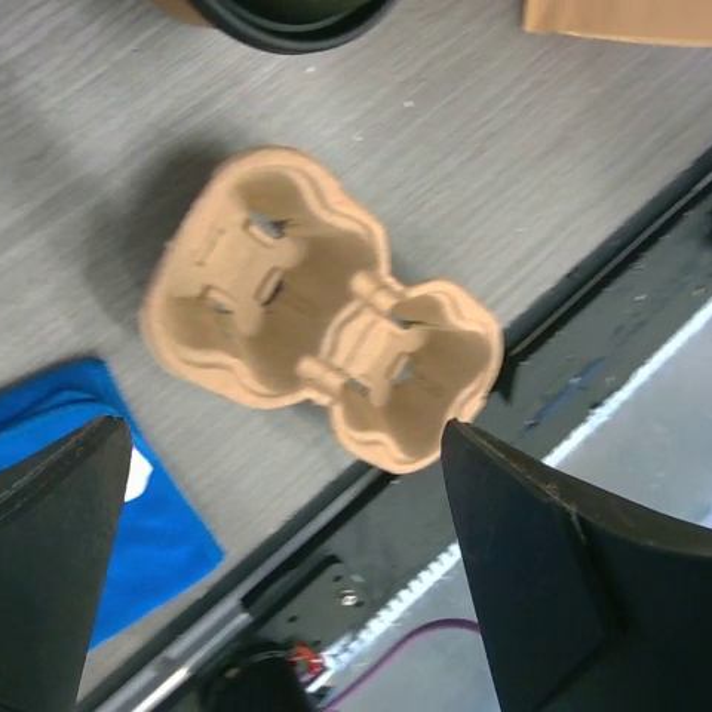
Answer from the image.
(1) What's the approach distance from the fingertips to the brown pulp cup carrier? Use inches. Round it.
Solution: 5in.
